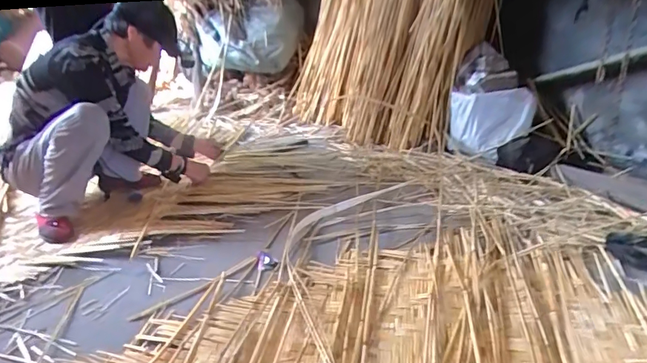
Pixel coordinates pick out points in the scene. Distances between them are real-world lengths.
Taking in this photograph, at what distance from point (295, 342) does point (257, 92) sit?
7.086ft

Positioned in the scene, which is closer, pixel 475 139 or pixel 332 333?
pixel 332 333

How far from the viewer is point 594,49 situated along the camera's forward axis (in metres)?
1.41

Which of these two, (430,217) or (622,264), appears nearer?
(622,264)

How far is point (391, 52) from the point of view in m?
1.63

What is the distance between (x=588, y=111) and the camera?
1470mm

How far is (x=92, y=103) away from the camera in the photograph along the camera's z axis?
4.213ft

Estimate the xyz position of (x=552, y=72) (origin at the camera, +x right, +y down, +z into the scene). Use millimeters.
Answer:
(759, -363, 1473)

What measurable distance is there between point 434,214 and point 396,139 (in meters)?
0.52

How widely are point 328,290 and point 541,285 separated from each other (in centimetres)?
45.4

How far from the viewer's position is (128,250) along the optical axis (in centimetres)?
120.4

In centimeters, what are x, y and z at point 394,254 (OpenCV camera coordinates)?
(17.8, 18.2, 110.9)

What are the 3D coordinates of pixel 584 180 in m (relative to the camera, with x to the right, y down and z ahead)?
(0.755, -0.003, 1.281)

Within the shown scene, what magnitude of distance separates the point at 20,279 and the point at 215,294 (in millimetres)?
519

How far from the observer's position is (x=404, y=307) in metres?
0.93

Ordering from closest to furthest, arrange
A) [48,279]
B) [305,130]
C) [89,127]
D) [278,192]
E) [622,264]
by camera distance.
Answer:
[622,264]
[48,279]
[89,127]
[278,192]
[305,130]

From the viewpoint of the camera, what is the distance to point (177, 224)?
1.33m

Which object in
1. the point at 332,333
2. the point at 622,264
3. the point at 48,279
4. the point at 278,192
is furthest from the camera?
the point at 278,192

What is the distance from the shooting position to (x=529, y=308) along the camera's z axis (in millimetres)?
881

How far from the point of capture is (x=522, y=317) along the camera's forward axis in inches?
34.08

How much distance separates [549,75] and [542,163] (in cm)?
29.6

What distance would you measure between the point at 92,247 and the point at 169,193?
0.37 m

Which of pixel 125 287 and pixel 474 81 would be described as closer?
pixel 125 287
